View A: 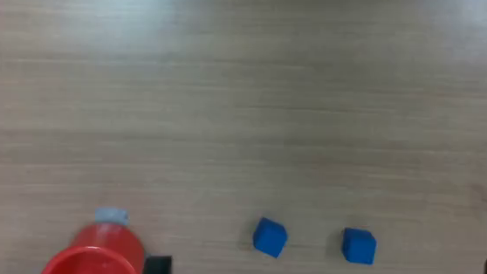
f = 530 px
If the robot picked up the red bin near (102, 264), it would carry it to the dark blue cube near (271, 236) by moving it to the right in the frame.
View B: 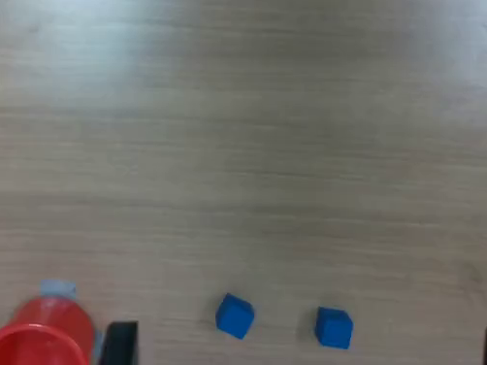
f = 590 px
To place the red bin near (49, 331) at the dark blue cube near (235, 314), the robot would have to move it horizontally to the right in the image.
